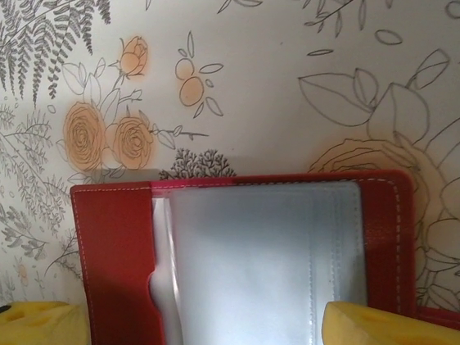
The lateral move that lines the hand up with the card holder seen at <115, 270> is 4.4 cm to the left.
The remaining forward travel before the fingers are even with the card holder seen at <115, 270> is 6.2 cm.
